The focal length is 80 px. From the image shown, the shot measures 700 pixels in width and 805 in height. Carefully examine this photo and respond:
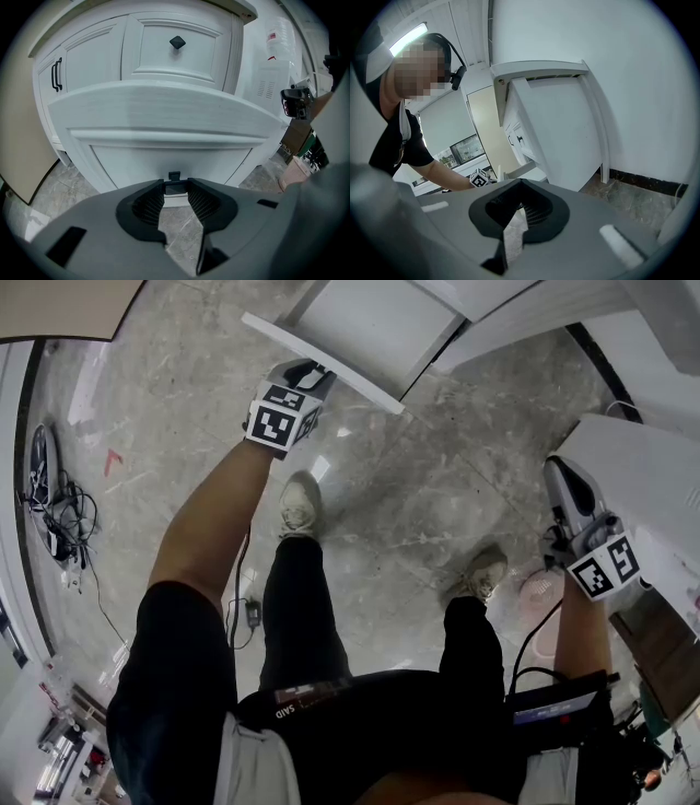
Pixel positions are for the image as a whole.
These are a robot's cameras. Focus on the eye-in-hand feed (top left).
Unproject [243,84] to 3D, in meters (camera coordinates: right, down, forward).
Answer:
(0.636, -0.521, 0.550)

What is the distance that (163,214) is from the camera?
28.0 cm

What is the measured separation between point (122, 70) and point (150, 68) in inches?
3.00

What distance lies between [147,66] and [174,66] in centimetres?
6.9

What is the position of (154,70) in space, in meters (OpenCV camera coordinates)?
(-0.055, -0.177, 0.168)

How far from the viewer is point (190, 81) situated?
0.194 metres

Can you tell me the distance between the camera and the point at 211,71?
0.182m

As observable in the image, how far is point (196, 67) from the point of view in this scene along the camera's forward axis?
176 mm

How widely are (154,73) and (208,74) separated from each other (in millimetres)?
148

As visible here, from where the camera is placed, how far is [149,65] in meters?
0.160

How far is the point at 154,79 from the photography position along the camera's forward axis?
180mm

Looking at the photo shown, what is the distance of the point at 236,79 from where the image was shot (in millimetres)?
192

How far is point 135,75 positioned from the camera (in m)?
0.168

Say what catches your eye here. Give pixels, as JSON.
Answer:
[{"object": "small dark drawer knob", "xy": [173, 176]}, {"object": "black bar handle", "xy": [57, 74]}]

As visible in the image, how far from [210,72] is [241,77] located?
2.290 ft
